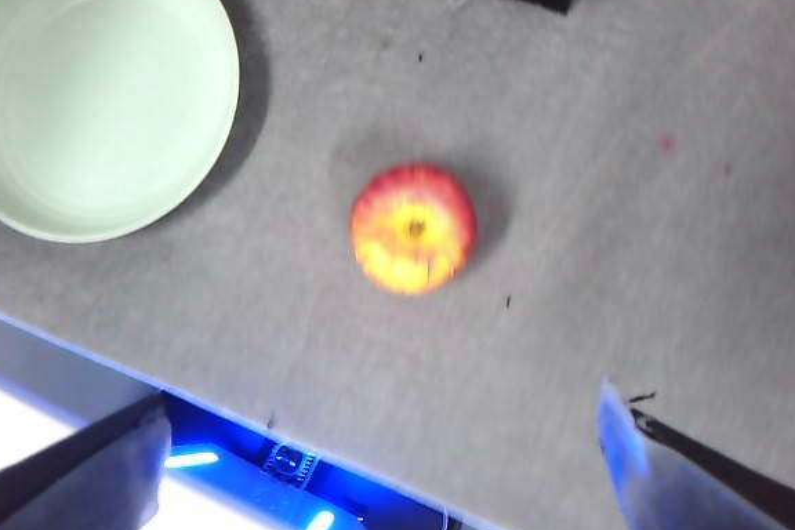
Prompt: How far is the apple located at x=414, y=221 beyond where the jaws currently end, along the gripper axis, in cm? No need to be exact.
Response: About 20 cm.

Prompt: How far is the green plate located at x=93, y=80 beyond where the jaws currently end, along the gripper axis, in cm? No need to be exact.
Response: About 33 cm.

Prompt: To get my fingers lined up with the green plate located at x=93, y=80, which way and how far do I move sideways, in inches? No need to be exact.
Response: Left by 8 in.

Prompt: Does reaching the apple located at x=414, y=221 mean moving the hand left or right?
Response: Right.

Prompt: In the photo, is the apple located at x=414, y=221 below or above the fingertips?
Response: Above.

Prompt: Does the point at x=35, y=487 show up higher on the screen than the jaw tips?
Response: No.

